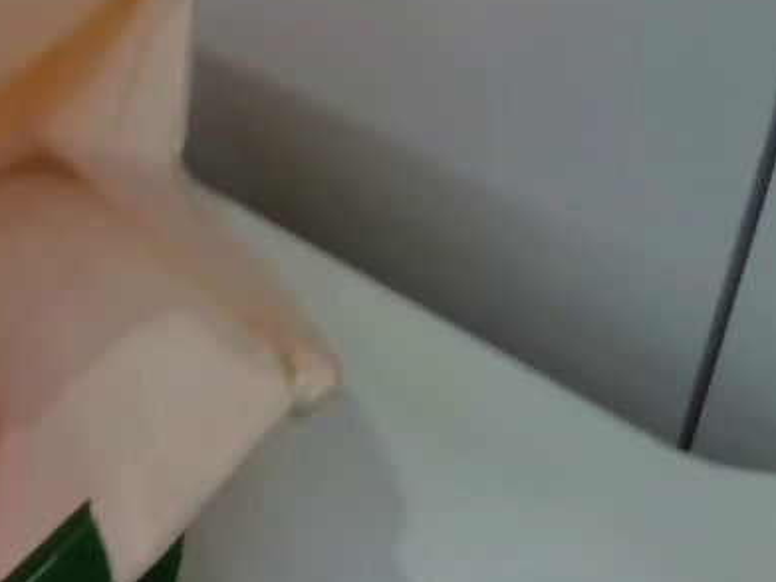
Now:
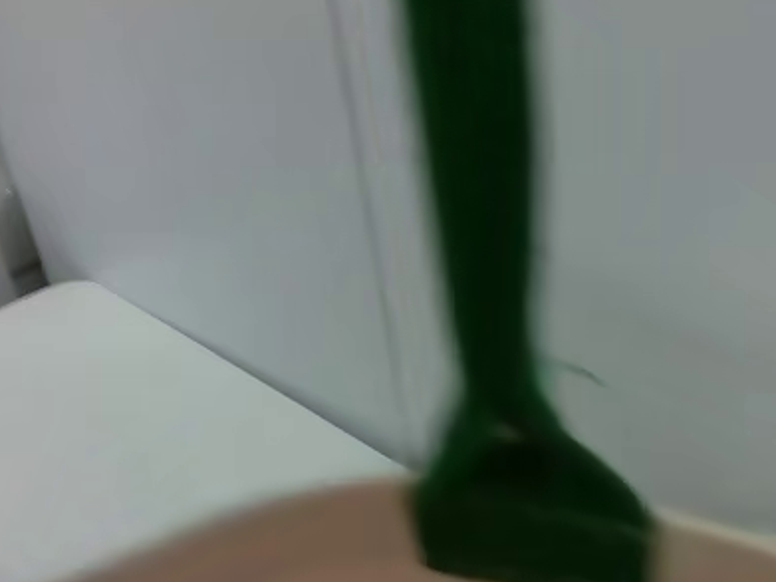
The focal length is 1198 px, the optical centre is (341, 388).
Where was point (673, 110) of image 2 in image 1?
out of view
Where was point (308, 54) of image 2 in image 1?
out of view
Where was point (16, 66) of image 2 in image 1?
out of view
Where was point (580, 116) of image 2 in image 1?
out of view
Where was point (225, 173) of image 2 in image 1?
out of view
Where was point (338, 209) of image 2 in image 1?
out of view
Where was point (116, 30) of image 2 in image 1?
out of view
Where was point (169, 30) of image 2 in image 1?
out of view
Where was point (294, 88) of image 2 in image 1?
out of view
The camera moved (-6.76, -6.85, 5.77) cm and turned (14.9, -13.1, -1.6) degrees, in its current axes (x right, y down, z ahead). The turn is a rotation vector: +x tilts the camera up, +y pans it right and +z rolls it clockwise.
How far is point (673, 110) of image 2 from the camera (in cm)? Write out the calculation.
Same point in image 1: out of view, so can't triangulate
Estimated depth: about 33.1 cm
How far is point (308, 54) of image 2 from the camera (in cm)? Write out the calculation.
Same point in image 1: out of view, so can't triangulate
Estimated depth: about 45.9 cm
